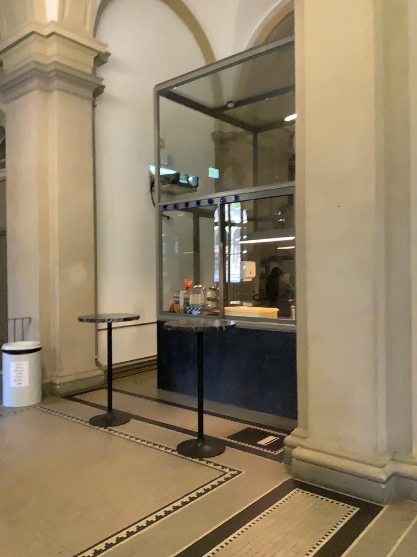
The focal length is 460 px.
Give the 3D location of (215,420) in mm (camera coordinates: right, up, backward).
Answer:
(78, -1540, -4840)

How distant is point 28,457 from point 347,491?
259 cm

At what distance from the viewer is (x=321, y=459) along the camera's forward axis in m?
3.40

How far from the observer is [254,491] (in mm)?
3266

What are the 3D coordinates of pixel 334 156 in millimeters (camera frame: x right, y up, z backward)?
(934, 850, -3406)

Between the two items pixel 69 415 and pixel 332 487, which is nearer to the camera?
pixel 332 487

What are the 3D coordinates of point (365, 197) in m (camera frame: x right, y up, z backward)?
(1.11, 0.52, -3.27)

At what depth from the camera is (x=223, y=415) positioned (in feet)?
16.3

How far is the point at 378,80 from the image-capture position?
10.8 feet

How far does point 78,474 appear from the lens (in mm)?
3580

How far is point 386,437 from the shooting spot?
10.9 ft

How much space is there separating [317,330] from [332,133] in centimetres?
147

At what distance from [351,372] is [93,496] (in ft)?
6.64

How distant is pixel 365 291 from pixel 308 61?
5.95 feet

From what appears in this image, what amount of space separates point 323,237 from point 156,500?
2.21m

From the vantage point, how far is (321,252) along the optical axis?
3.48 meters

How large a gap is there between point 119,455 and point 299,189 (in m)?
2.68

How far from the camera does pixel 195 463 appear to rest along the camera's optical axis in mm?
3771

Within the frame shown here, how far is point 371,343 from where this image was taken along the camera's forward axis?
3.28 metres

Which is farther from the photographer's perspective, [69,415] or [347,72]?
[69,415]
